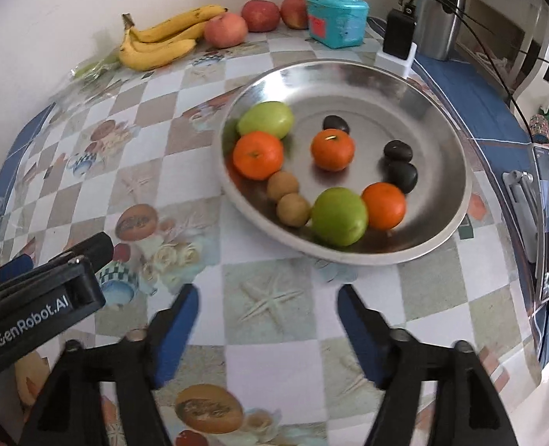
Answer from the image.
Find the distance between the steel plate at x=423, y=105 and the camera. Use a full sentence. From the viewpoint of this photo, the steel plate at x=423, y=105 is 0.201 m away.
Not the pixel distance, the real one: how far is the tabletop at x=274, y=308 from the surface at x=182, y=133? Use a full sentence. Between the tabletop at x=274, y=308 and the surface at x=182, y=133, the distance is 0.211 m.
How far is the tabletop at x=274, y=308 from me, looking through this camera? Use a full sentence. From where the picture was taken, the tabletop at x=274, y=308 is about 0.164 m away.
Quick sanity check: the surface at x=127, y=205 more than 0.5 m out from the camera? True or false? False.
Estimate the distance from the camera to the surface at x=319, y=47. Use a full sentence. The distance between the camera and the surface at x=319, y=47 comes out to 0.302 m.
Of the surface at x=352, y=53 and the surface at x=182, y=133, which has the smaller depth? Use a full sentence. Of the surface at x=352, y=53 and the surface at x=182, y=133, nearest the camera position is the surface at x=182, y=133.
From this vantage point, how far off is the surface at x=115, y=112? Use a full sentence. The photo places the surface at x=115, y=112 at a depth of 0.289 m.
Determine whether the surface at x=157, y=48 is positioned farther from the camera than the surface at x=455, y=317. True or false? True.
